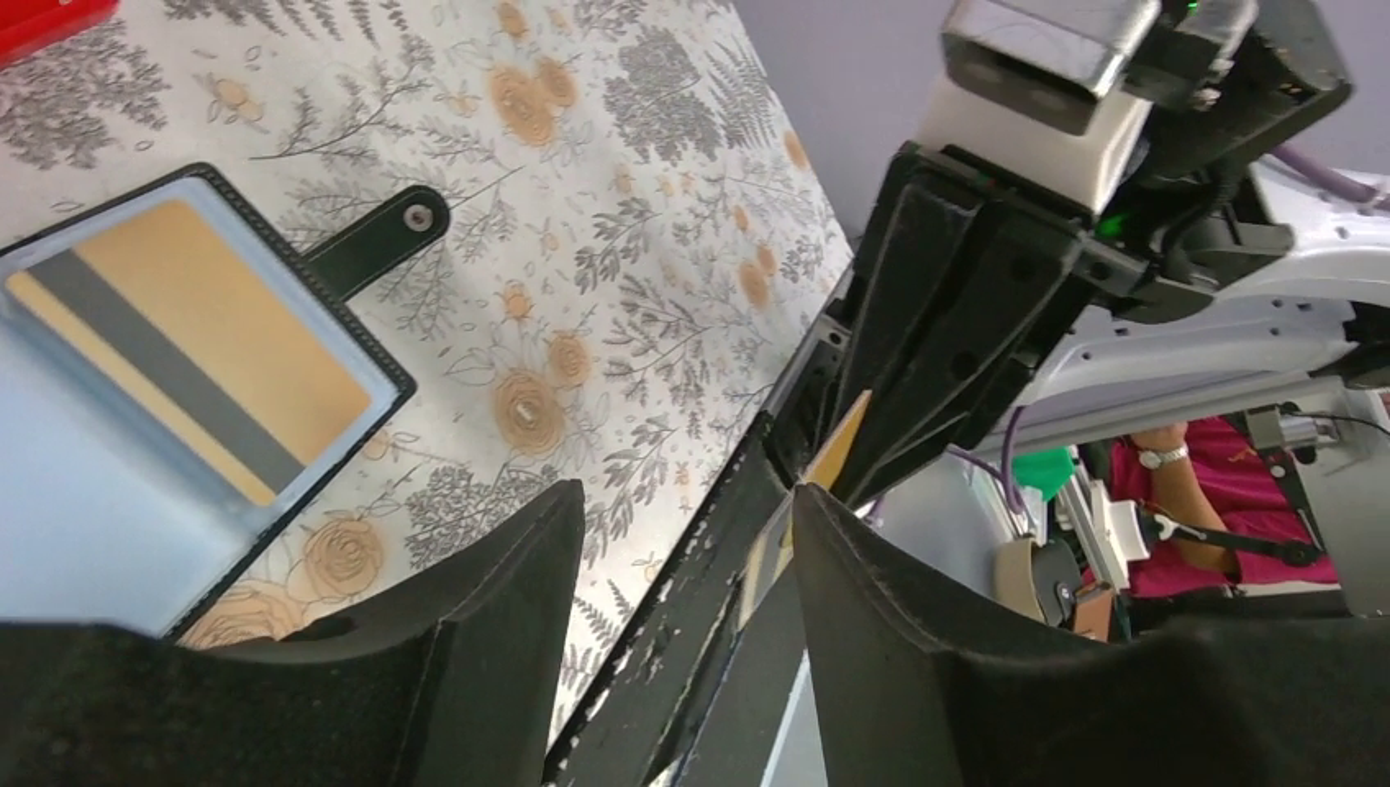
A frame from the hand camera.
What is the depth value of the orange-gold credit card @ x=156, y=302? That's 0.203 m.
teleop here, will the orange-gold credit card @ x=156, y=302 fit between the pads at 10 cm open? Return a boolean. True
